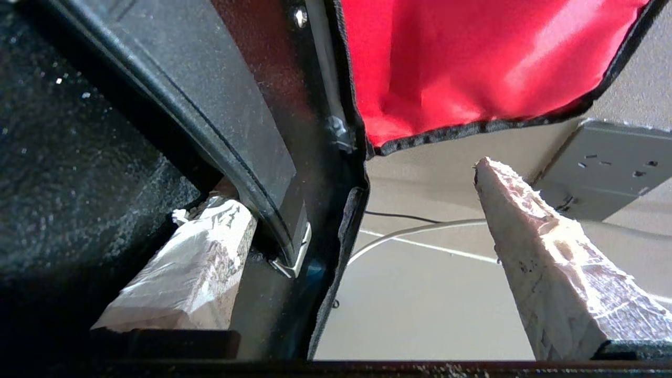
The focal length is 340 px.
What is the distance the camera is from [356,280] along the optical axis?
2.099ft

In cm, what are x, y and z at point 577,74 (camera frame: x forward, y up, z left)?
(24.5, 8.5, -17.6)

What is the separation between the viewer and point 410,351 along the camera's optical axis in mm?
560

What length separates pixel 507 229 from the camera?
9.8 centimetres

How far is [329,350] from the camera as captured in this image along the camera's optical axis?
1.922 feet

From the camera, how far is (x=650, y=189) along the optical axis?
1.083 ft

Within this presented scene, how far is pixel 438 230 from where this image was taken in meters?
0.601

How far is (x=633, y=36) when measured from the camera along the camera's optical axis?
0.217 metres

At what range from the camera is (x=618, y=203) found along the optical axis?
364mm

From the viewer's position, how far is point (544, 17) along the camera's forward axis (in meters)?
0.210
